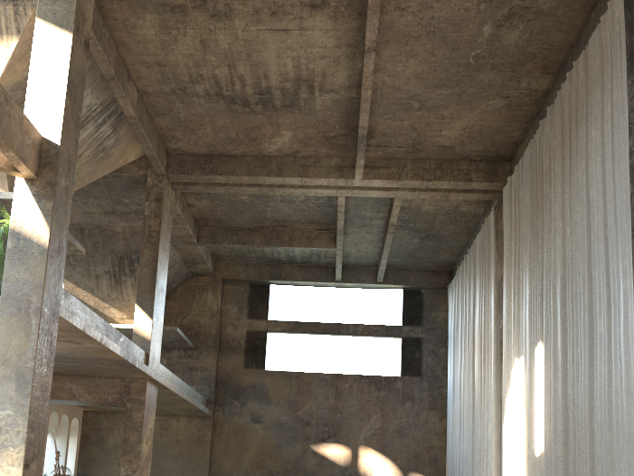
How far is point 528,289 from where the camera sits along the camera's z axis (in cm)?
1567

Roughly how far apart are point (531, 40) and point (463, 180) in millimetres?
5063

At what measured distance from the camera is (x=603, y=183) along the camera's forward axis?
11813 mm

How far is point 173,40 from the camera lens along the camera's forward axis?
48.5 ft

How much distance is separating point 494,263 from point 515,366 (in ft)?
12.7

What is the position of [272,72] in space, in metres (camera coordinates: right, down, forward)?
(-0.87, -3.14, 15.76)

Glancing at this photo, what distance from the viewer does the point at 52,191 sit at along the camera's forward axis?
11343 mm

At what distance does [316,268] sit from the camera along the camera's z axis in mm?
28026

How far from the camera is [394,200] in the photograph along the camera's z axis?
2039 centimetres

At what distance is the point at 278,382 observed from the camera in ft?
88.9

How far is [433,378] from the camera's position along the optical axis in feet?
88.8

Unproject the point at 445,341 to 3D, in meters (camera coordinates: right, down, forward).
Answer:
(4.41, 3.58, 27.47)

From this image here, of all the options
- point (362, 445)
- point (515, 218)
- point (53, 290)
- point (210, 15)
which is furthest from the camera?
point (362, 445)

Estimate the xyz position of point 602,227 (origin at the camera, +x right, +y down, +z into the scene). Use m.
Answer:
(4.01, -0.12, 11.61)

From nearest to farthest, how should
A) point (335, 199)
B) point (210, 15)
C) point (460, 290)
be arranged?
point (210, 15), point (335, 199), point (460, 290)

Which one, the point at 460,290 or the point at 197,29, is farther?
the point at 460,290

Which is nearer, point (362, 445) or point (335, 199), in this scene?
point (335, 199)

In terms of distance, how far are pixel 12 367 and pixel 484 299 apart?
42.7 feet

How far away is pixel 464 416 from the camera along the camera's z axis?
22.3m

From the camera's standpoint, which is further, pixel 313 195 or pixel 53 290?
pixel 313 195

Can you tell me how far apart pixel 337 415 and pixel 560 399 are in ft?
47.3

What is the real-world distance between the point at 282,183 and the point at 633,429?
1133 centimetres

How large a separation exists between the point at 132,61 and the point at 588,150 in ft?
27.5
